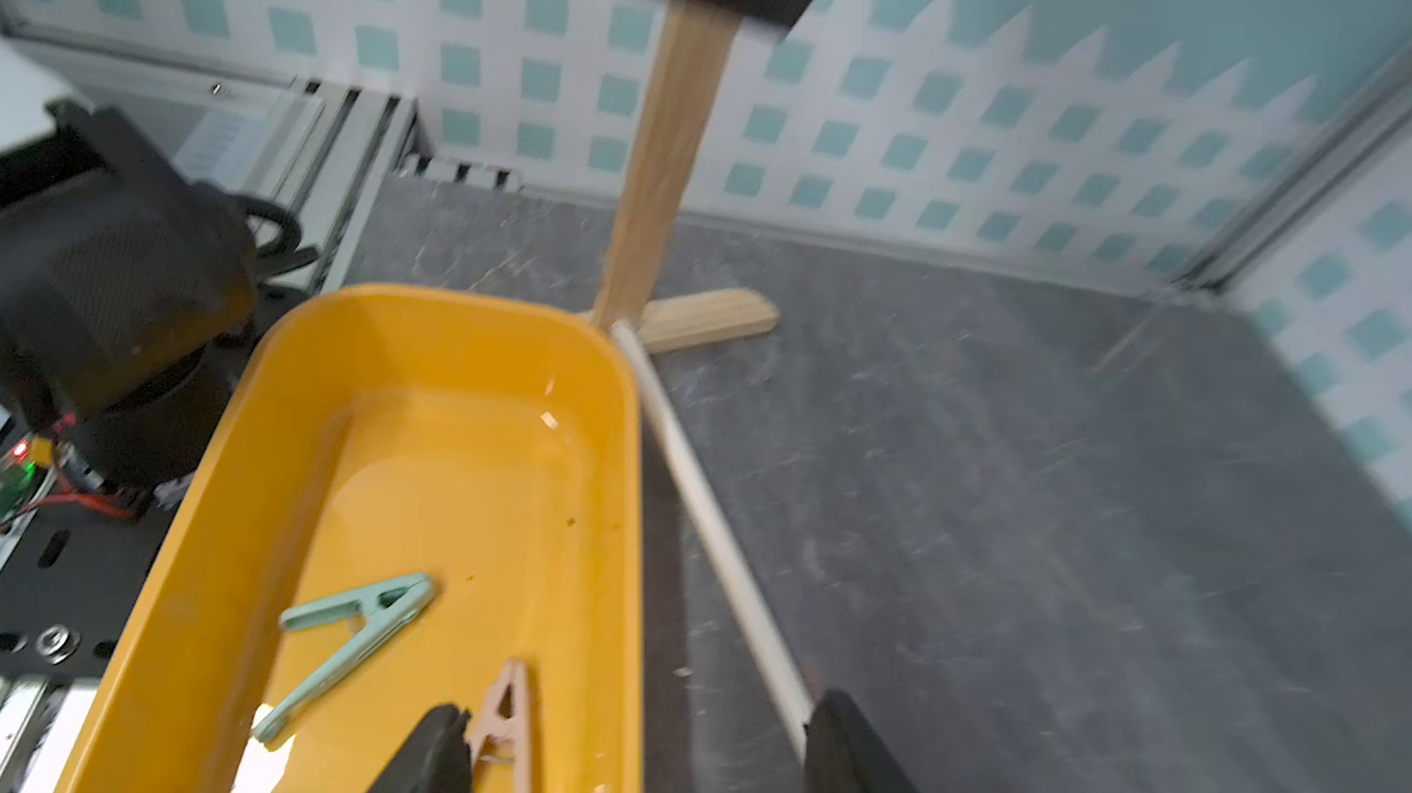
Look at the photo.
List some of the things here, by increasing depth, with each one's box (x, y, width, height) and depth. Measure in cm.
1. teal clothespin: [253, 573, 181, 171], 28.5 cm
2. white rod: [610, 321, 205, 437], 29.7 cm

